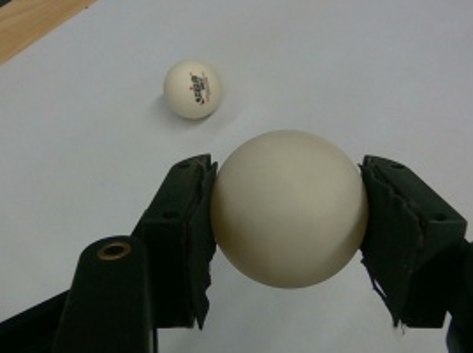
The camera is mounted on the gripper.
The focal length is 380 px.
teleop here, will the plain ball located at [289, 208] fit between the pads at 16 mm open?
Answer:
no
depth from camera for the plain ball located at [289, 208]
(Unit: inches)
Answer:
3.3
